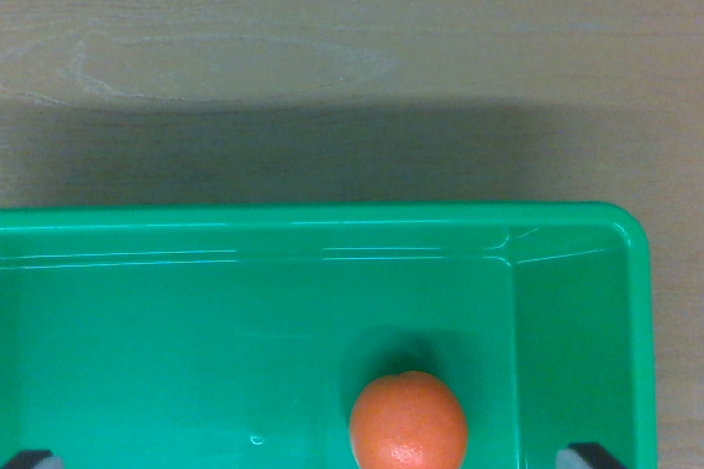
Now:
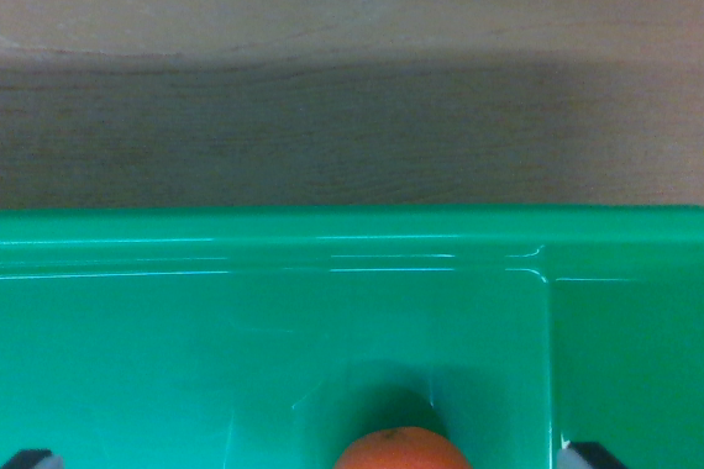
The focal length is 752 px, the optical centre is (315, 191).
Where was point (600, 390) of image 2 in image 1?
[548, 341]
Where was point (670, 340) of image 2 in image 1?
[590, 296]
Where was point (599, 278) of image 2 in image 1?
[546, 259]
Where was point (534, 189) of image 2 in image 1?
[501, 198]
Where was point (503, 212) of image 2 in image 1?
[473, 205]
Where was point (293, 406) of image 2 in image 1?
[324, 360]
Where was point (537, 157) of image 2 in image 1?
[503, 175]
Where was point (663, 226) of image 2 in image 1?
[577, 214]
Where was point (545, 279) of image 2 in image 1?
[509, 263]
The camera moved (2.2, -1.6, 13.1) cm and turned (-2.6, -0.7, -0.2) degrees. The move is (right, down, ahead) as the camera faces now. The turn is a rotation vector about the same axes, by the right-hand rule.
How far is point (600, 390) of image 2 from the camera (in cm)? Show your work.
Match in image 1: (548, 341)
Lens distortion: small
Without the rotation = (548, 341) rotated by (2.6, 0.7, 0.2) degrees = (556, 307)
Disparity in y = 307 - 390 = -83 px
Pixels from centre = 307 - 191 = 116 px
Depth = (focal length × move down - pixels from centre × move ahead) / disparity = (752 × (-1.6) - 116 × 13.1) / (-83) = (-1203.2 - 1519.6) / (-83) = -2722.8 / (-83) = 32.8 cm
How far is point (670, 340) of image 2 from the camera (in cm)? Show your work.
Match in image 1: (590, 296)
Lens distortion: small
Without the rotation = (590, 296) rotated by (2.6, 0.7, 0.2) degrees = (599, 263)
Disparity in y = 263 - 340 = -77 px
Pixels from centre = 263 - 191 = 72 px
Depth = (focal length × move down - pixels from centre × move ahead) / disparity = (752 × (-1.6) - 72 × 13.1) / (-77) = (-1203.2 - 943.2) / (-77) = -2146.4 / (-77) = 27.9 cm
